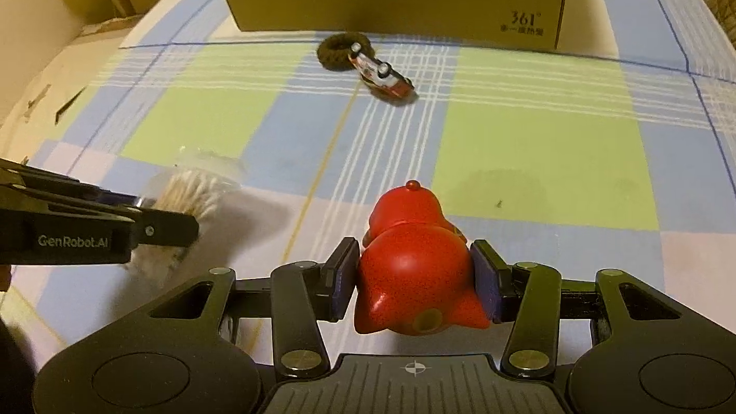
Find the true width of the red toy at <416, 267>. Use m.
Probably around 0.035 m.
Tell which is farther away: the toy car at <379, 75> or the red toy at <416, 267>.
The more distant is the toy car.
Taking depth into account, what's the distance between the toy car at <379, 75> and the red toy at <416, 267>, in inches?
Roughly 7.3 in.
